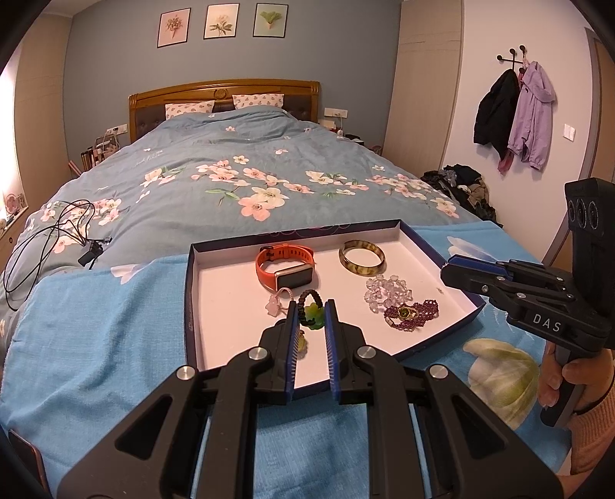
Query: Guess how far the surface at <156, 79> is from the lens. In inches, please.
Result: Roughly 55 inches
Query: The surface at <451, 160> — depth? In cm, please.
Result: Roughly 162 centimeters
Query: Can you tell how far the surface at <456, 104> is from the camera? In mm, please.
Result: Roughly 1409 millimeters
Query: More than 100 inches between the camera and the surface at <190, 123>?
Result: Nope
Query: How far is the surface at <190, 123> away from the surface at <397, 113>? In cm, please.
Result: Roughly 203 centimeters
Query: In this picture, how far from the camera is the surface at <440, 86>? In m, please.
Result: Roughly 1.48 meters
